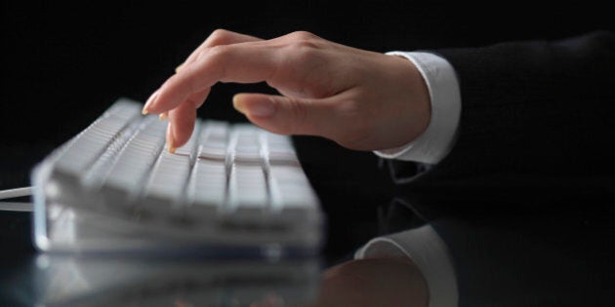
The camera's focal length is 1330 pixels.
Estimate depth: the keyboard near (175,189). Roughly is fine. Don't use digits. twenty-seven inches
Is the white shirt cuff near (439,111) small enough across to fit a 3.7 inches opening? (Y/N) Y
Tell me the distance from the camera to the white shirt cuff near (439,111). Roughly is fine. Don't use digits. thirty-six inches
